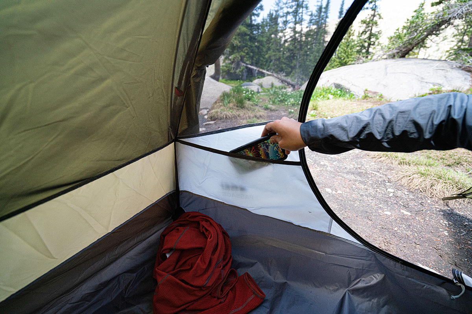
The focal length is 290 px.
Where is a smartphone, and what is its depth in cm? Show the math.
Pixel: (262, 149)
Endpoints: (229, 150), (284, 150)
Span in the image = 284 - 229 = 55 px
Actual span ≈ 13.0 cm
Distance = focal length · actual span / span in the image = 290 · 13.0 / 55 = 68.5 cm
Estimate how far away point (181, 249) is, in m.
0.694
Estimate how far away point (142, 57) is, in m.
0.530
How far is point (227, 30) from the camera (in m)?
0.574
